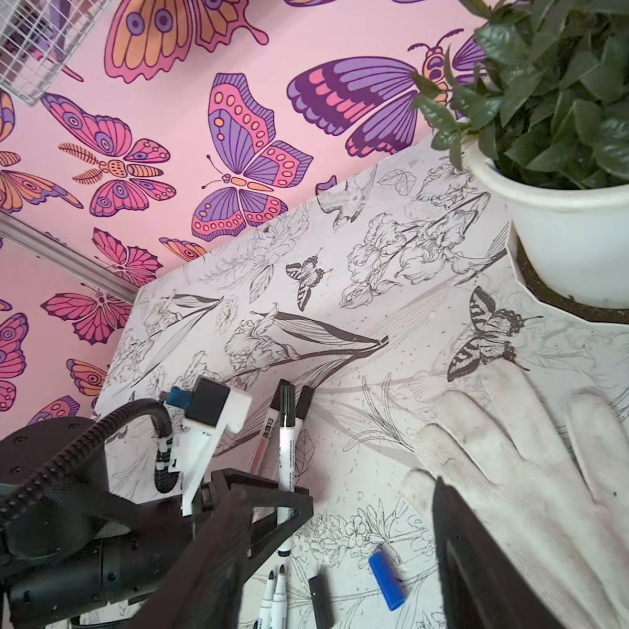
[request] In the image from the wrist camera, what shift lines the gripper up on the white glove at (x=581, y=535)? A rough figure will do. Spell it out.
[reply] right by six inches, then down by five inches
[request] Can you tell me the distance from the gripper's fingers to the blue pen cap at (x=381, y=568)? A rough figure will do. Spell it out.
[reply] nine inches
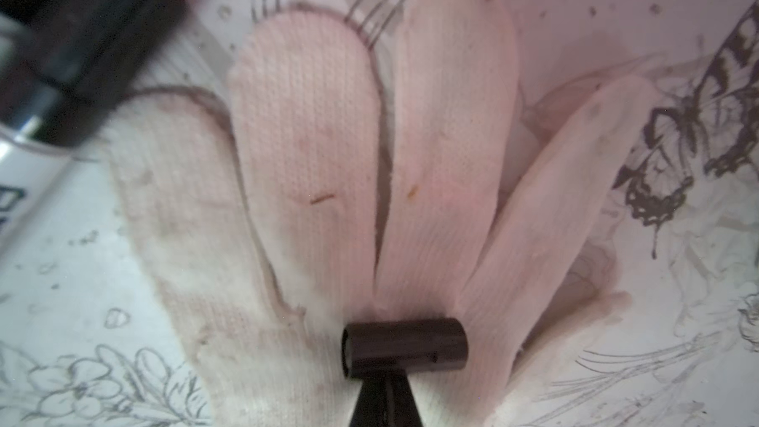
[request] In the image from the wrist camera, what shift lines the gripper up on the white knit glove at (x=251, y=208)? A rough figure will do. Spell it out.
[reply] left by one inch, then up by two inches
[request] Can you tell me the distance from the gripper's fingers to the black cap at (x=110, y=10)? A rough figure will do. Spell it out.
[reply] four inches
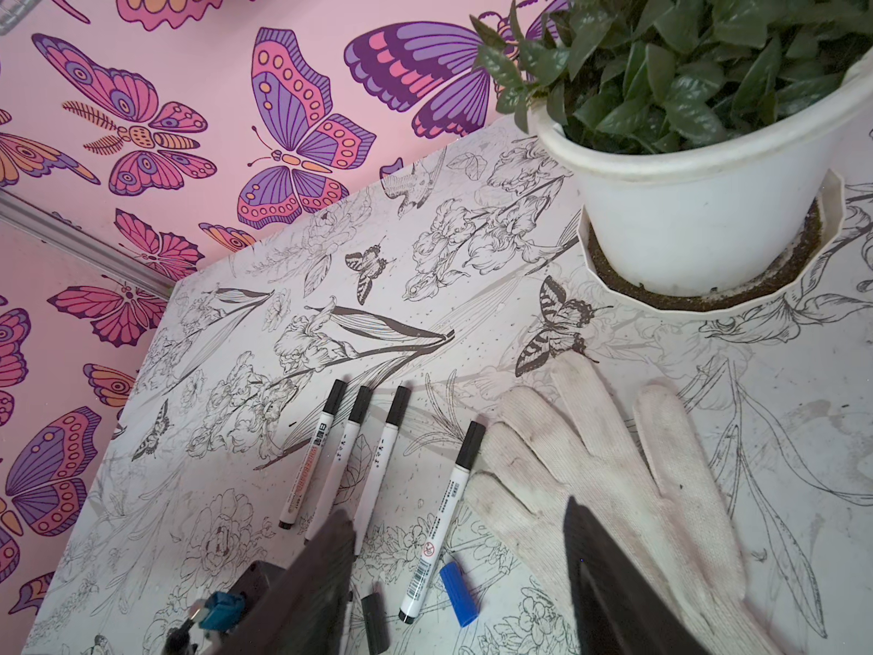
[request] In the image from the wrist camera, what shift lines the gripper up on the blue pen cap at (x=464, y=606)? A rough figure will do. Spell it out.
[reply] right by zero inches, then down by seven inches
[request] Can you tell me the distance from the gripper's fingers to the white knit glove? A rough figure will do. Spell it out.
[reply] seven inches
